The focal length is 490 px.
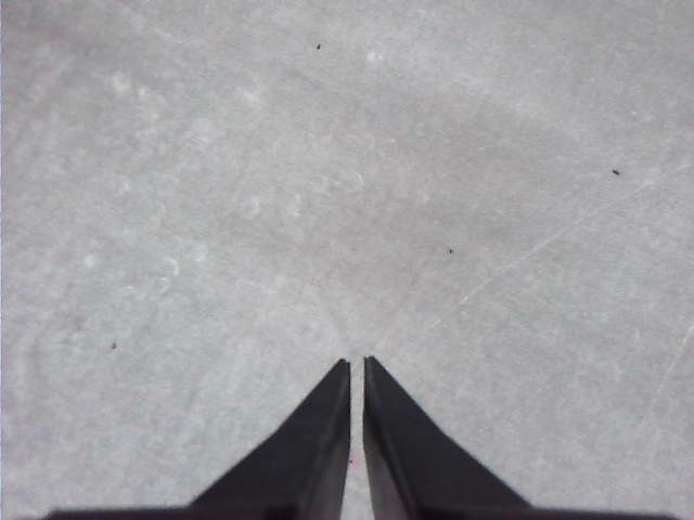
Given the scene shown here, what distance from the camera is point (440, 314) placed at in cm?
31.4

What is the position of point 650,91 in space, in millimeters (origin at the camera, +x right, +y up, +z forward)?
(212, 121, 356)

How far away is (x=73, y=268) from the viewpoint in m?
0.31

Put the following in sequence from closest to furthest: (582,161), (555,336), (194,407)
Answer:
(194,407) → (555,336) → (582,161)

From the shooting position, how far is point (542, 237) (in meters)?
0.33

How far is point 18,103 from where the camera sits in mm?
324

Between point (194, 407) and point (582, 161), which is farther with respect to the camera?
point (582, 161)

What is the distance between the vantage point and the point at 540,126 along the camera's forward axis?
1.131ft

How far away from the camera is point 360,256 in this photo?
0.32 metres

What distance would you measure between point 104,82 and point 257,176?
12.2 centimetres

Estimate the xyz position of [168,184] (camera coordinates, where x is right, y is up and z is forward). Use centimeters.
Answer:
(-12.2, 4.8, 32.0)

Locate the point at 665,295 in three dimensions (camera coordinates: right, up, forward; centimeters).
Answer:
(20.4, -2.4, 32.6)

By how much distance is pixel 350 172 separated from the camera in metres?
0.33

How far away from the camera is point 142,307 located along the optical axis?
0.30 m

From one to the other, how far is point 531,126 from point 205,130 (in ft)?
0.73

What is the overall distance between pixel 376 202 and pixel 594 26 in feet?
0.70

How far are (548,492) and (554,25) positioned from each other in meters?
0.32

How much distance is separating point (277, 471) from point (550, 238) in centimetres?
29.4

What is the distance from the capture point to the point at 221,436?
291mm

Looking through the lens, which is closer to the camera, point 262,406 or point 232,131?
point 262,406

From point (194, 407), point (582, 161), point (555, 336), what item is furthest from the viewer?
point (582, 161)

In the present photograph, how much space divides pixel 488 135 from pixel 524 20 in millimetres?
97

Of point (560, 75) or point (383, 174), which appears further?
point (560, 75)
